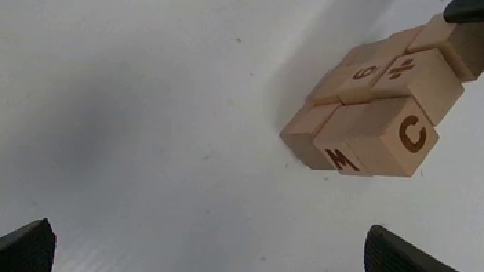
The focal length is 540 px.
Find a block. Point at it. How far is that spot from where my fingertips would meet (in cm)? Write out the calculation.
Where the fingertips would meet: at (205, 233), depth ≈ 14.9 cm
Block: at (424, 76), depth ≈ 27.5 cm
Forward = object depth - fingertip depth = 27.5 - 14.9 = 12.6 cm
Right of the fingertips ≈ 10.7 cm
Down from the fingertips ≈ -6.5 cm
Total distance = √(forward² + right² + down²) = √(12.6² + 10.7² + (-6.5)²) = 17.8 cm
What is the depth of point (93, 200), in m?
0.309
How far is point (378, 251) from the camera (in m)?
0.133
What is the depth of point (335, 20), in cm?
37.7
